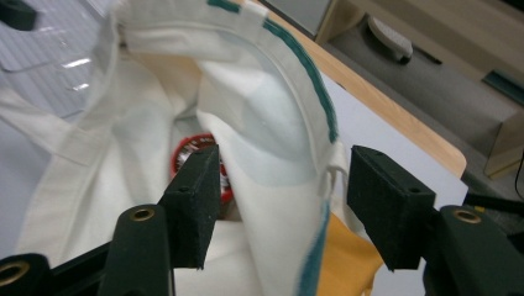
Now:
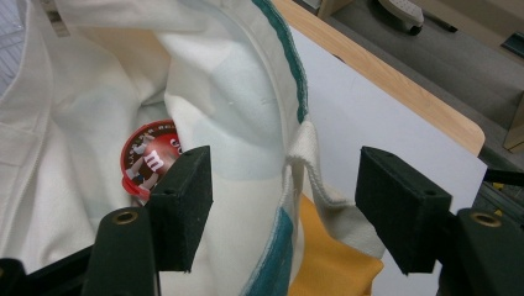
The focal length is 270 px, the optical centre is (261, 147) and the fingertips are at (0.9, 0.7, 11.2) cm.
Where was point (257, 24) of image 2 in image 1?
[288, 61]
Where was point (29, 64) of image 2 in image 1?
[110, 85]
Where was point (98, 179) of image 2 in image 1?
[141, 181]
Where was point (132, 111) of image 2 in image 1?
[170, 124]
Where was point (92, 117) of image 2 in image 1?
[137, 128]
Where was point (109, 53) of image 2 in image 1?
[152, 74]
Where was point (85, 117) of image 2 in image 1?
[132, 128]
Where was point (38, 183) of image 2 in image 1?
[99, 181]
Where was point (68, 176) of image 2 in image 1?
[122, 177]
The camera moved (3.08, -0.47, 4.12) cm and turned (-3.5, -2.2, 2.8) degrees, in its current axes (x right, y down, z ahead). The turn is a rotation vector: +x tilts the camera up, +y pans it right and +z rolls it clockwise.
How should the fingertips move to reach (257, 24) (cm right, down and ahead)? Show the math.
In image 1: (288, 61)
Lens distortion: small
Corrected for the turn = (288, 61) rotated by (3.5, 2.2, -2.8) degrees = (294, 41)
Shift in x = 294 - 257 = 37 px
Pixels from centre = 294 - 261 = 33 px
Depth = (focal length * move right - pixels from centre * move ahead) / shift = (270 * 3.08 - 33 * 4.12) / 37 = (831.6 - 135.96) / 37 = 695.64 / 37 = 18.8 cm
Right of the camera = (x - centre x) * depth / focal length = (257 - 261) * 18.8 / 270 = -0.3 cm
Down from the camera = (y - centre y) * depth / focal length = (24 - 147) * 18.8 / 270 = -8.6 cm
Offset = (right, down, depth) - fingertips = (-0.3, -8.6, 18.8) - (0.9, 0.7, 11.2) = (-1.2, -9.3, 7.6) cm
Would closing now pinch that exact spot? no
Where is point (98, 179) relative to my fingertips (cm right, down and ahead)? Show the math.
In image 1: (141, 181)
Lens distortion: small
Corrected for the turn = (141, 181) rotated by (3.5, 2.2, -2.8) degrees = (155, 169)
Shift in x = 155 - 98 = 57 px
Pixels from centre = 155 - 261 = -106 px
Depth = (focal length * move right - pixels from centre * move ahead) / shift = (270 * 3.08 - (-106) * 4.12) / 57 = (831.6 - (-436.72)) / 57 = 1268.32 / 57 = 22.3 cm
Right of the camera = (x - centre x) * depth / focal length = (98 - 261) * 22.3 / 270 = -13.5 cm
Down from the camera = (y - centre y) * depth / focal length = (179 - 147) * 22.3 / 270 = 2.6 cm
Offset = (right, down, depth) - fingertips = (-13.5, 2.6, 22.3) - (0.9, 0.7, 11.2) = (-14.4, 1.9, 11.1) cm
Would closing now pinch that exact spot? no
